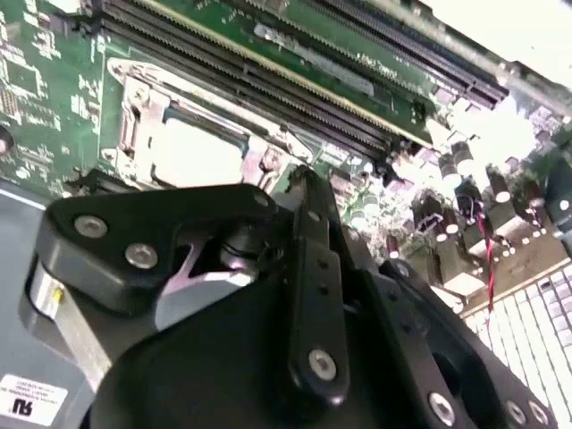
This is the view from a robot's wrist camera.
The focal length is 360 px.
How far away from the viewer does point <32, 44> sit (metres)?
0.159 metres from the camera.
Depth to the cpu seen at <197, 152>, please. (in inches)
The cpu seen at <197, 152> sits about 7.0 inches away.
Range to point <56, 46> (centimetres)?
It's roughly 15.7 centimetres from the lens.
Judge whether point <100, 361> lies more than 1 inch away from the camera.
yes
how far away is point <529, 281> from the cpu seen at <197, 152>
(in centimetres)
I get 17.1 centimetres.
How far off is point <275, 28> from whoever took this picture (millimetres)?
I'd say 131 millimetres.
